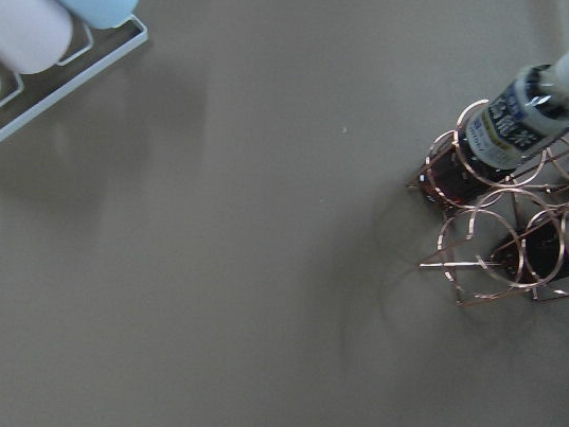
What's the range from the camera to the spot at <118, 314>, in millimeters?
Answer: Roughly 423 mm from the viewpoint.
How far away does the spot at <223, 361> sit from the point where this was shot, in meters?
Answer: The depth is 0.426 m.
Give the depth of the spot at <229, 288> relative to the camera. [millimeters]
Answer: Roughly 444 mm.
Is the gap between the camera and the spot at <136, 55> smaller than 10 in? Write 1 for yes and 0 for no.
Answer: 0
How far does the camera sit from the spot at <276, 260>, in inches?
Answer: I'd estimate 18.1 in.
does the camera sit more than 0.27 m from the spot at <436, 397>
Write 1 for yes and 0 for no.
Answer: 1
